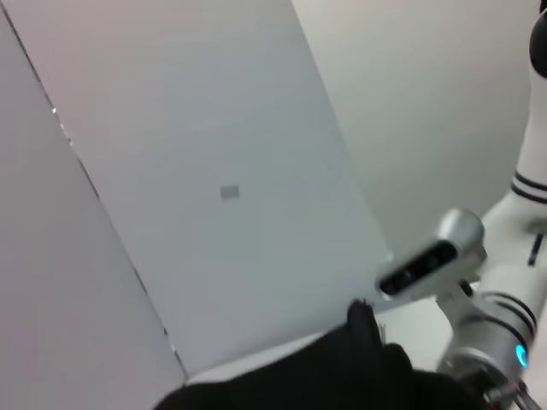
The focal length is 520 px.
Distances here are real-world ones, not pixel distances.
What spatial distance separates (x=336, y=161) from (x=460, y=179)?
0.230 meters

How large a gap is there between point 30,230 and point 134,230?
8.82 inches

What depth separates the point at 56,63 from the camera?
0.813 meters

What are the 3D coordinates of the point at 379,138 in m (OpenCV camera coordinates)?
(0.189, -0.117, 0.886)

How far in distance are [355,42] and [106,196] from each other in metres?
0.477

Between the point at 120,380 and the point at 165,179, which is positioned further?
the point at 165,179

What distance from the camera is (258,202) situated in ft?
2.782

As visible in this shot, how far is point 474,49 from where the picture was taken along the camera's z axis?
0.846 metres

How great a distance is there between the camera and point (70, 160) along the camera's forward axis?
82.3cm

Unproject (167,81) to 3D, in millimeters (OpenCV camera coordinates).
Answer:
(-156, -196, 812)

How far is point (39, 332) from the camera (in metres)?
0.600

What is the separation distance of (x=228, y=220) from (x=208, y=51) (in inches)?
10.56

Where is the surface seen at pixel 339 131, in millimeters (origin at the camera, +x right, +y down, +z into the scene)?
(113, -119, 817)

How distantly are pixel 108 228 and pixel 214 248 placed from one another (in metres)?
0.174

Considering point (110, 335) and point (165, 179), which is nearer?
point (110, 335)

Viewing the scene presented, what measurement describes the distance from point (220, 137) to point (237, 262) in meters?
0.210

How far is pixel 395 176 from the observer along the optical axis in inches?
35.40

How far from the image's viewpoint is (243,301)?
34.93 inches

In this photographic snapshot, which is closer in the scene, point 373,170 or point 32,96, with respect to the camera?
point 32,96

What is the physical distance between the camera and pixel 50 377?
23.23 inches

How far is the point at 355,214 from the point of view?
84.5 cm
